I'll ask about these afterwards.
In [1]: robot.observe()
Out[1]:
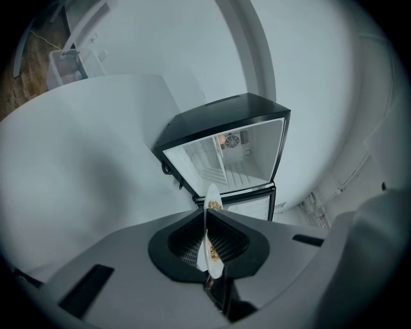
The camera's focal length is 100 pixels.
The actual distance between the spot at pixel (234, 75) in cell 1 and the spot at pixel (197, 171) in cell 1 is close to 734 mm.
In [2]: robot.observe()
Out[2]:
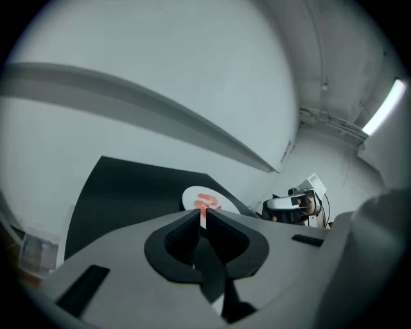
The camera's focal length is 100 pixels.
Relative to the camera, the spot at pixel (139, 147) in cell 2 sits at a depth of 427 mm.
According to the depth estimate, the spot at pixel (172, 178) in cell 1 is 431 mm from the camera.
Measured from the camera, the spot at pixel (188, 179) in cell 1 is 458 mm away.
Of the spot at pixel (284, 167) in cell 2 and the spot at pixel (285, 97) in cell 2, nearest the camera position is the spot at pixel (285, 97) in cell 2.
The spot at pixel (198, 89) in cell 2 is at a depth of 322 mm.
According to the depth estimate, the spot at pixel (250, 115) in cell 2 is 549 mm from the camera.
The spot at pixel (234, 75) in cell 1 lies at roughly 553 mm from the camera.
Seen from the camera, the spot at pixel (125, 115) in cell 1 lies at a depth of 246 mm.
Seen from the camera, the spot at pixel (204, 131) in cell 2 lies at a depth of 563 mm.
